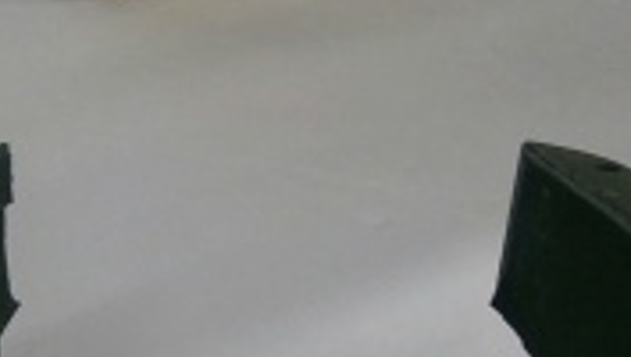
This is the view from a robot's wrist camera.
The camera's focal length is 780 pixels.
<question>Compare pixel (532, 308) with pixel (62, 262): which one is closer to the camera?</question>
<answer>Pixel (532, 308)</answer>
<question>what is distance of pixel (397, 337) to the camera
Report lengths in mm.</question>
<answer>Around 164 millimeters</answer>
<question>Tell me the distance from the viewpoint to pixel (408, 330). Report lengths in mm.</question>
<answer>Around 166 millimeters</answer>
<question>From where the camera is, is pixel (279, 198) the more distant one compared to pixel (340, 33)?</question>
<answer>No</answer>
<question>Give the depth of pixel (126, 69) relative to the camera. Report lengths in mm.</question>
<answer>Around 224 millimeters</answer>
